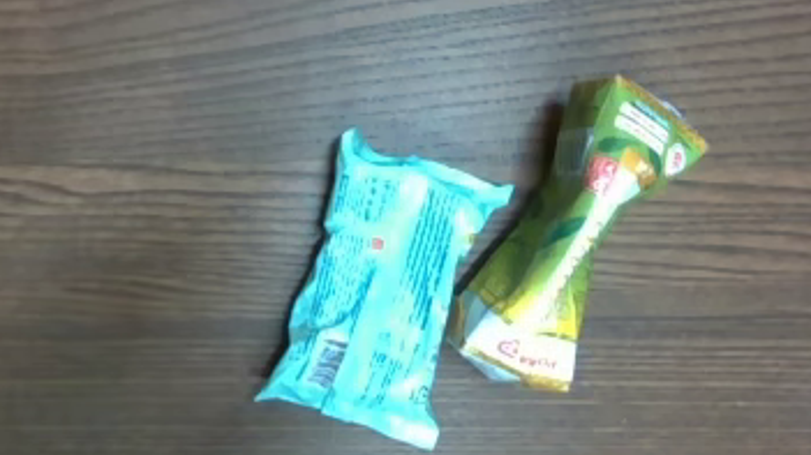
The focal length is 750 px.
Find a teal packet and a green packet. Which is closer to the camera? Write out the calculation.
Teal packet: at (410, 213), depth ≈ 32.6 cm
Green packet: at (629, 146), depth ≈ 29.4 cm
Depths: 29.4 < 32.6
Answer: green packet
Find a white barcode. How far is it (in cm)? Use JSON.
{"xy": [331, 354], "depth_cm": 32.9}
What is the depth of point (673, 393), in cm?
36.8
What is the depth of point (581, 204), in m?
0.297
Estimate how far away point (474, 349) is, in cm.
31.2
